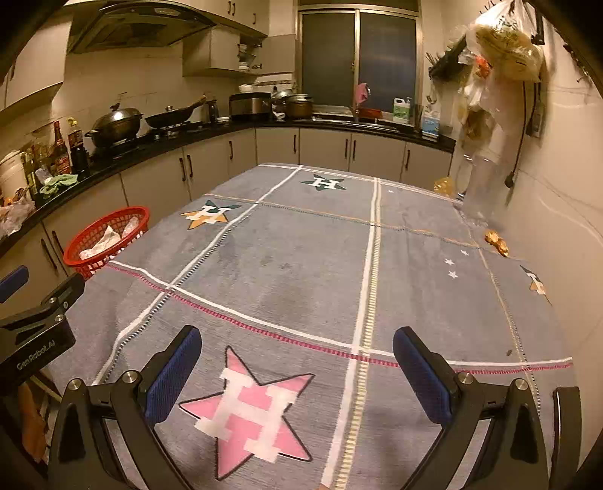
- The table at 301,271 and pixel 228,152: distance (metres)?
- ~1.364 metres
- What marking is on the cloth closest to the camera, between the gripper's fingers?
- There is a large pink star with a dark outline and whitish block shapes over it.
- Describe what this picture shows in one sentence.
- A robot gripper is held over a large cloth-covered surface in a kitchen, with cabinets, a dark countertop, pots and pans, and a window behind it.
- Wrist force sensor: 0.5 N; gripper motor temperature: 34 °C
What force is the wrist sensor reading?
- The wrist force sensor reads 0.5 N.
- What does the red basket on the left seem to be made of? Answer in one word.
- Plastic
